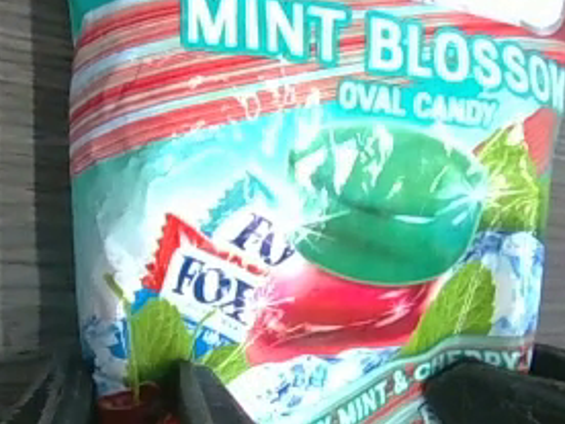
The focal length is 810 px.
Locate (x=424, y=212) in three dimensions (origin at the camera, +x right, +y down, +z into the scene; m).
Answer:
(0.027, 0.000, 0.163)

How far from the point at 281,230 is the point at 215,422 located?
4.7 cm

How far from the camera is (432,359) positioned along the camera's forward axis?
175mm

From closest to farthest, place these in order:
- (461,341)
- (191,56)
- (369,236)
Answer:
(191,56)
(369,236)
(461,341)

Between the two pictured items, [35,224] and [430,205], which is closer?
[35,224]

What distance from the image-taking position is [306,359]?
0.154 m

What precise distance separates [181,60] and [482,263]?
80 mm

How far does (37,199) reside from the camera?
14.5cm

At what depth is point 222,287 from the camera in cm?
14.1

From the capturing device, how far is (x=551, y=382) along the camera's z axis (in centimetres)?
18.3

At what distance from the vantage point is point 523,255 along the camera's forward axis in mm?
183

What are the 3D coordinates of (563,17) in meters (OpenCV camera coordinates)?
(0.059, -0.041, 0.188)

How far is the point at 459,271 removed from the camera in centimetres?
17.3

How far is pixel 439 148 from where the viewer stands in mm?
163

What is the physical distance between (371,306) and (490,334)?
0.119 ft

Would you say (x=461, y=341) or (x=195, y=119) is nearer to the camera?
(x=195, y=119)

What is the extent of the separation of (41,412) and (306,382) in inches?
2.40

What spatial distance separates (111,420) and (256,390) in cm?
2.9

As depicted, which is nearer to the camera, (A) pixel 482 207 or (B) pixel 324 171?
(B) pixel 324 171

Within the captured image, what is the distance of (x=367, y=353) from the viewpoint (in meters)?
0.163

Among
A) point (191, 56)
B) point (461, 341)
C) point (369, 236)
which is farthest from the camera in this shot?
point (461, 341)

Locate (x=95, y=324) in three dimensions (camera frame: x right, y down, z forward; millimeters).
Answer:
(-32, 19, 132)

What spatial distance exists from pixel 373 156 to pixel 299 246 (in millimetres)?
22
